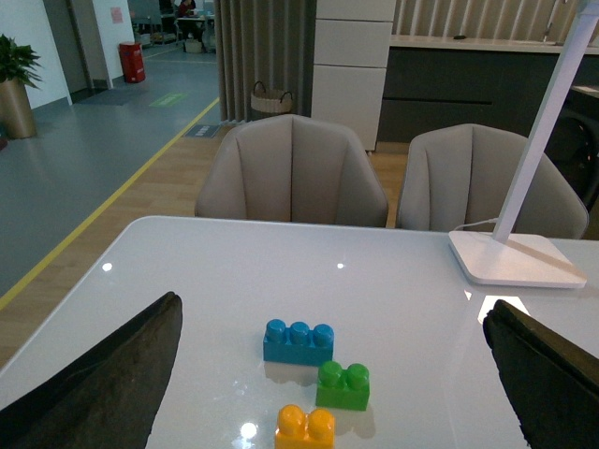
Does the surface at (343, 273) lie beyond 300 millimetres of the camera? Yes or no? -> Yes.
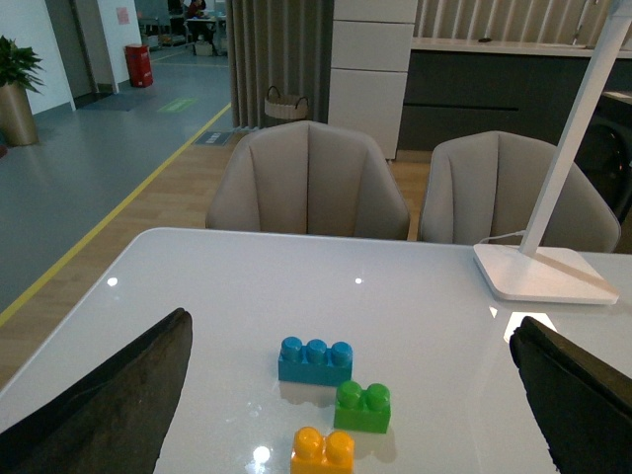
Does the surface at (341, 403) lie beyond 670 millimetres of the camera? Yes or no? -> No.
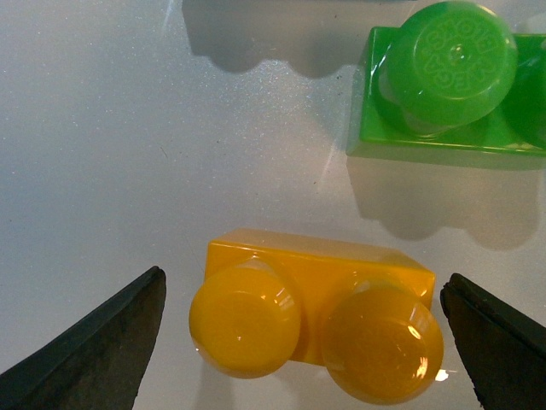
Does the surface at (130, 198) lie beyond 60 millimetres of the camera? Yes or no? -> Yes.
